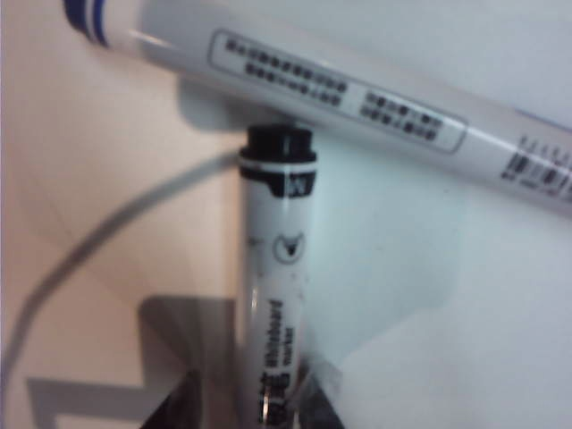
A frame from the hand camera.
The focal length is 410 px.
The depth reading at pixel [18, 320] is 4.3 in.
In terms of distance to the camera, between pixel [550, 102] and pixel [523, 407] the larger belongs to pixel [523, 407].
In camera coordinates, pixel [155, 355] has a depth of 4.2 in.
